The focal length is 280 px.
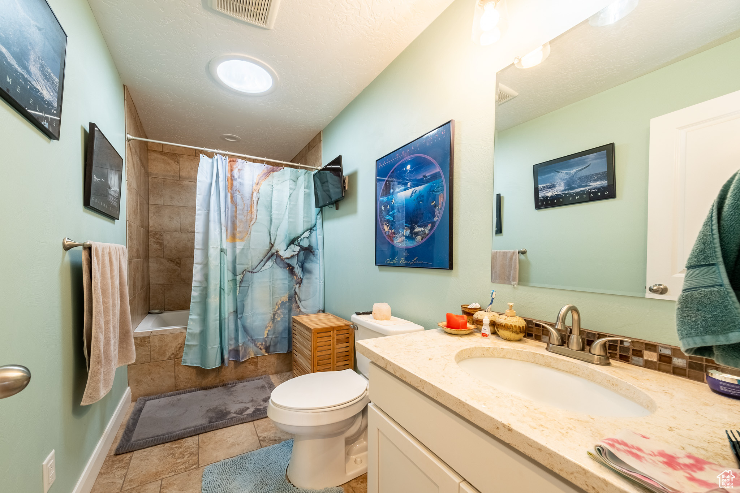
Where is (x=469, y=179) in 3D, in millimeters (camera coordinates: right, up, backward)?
(452, 302, -1284)

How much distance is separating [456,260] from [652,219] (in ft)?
2.29

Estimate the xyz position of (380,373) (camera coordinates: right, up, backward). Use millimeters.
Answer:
(33, -404, -900)

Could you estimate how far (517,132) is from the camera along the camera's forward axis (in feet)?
3.61

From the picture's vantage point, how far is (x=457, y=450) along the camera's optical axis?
623 mm

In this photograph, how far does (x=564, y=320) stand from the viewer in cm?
88

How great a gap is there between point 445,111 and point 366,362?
140 cm

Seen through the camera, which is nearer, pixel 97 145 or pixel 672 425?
pixel 672 425

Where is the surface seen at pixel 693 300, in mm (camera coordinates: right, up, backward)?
(501, -84, -439)

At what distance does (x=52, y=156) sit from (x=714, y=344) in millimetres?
1828

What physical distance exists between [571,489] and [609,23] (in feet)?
4.00

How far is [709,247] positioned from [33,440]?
68.3 inches

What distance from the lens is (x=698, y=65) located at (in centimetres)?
69

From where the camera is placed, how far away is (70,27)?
118cm

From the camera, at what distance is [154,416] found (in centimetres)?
190

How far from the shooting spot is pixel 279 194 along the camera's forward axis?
2564 millimetres

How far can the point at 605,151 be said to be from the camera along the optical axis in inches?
33.4

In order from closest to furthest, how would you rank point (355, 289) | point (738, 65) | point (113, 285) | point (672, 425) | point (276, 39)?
point (672, 425) < point (738, 65) < point (113, 285) < point (276, 39) < point (355, 289)

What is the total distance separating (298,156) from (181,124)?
121cm

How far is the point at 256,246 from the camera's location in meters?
2.46

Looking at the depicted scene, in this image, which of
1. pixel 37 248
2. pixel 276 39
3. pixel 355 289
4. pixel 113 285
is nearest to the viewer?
pixel 37 248

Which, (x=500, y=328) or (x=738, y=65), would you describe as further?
(x=500, y=328)
